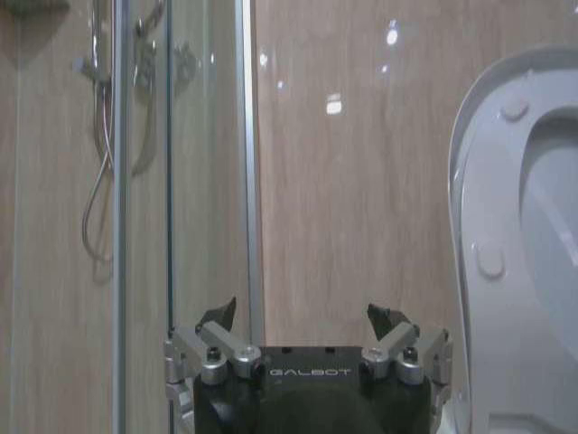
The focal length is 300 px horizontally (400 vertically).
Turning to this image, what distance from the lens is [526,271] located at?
0.388 metres

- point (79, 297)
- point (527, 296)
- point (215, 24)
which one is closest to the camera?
point (527, 296)

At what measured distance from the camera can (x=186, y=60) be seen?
20.33 inches

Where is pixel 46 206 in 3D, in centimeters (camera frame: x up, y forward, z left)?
(4.1, 96.6, 79.9)

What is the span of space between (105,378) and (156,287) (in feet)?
2.038

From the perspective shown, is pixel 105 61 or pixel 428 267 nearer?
pixel 428 267

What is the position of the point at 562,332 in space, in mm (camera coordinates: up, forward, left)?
(-118, 420, -394)

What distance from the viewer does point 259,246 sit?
80.3cm

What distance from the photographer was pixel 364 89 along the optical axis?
0.803 meters

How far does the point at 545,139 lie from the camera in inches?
18.62

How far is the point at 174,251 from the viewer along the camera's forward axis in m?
0.459

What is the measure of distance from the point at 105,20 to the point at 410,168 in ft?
3.275

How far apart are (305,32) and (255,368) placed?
2.875 ft

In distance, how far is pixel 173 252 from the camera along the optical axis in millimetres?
455

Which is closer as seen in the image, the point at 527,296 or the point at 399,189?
the point at 527,296

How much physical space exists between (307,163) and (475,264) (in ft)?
1.613

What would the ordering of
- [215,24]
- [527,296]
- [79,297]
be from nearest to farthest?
[527,296] < [215,24] < [79,297]

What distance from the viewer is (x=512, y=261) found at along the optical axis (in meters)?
0.394

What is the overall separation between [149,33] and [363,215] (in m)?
0.553

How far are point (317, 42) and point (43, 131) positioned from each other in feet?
3.086

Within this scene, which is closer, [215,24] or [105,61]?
[215,24]

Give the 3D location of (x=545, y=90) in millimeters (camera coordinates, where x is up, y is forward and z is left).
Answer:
(161, 472, -416)

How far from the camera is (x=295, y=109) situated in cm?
83.7
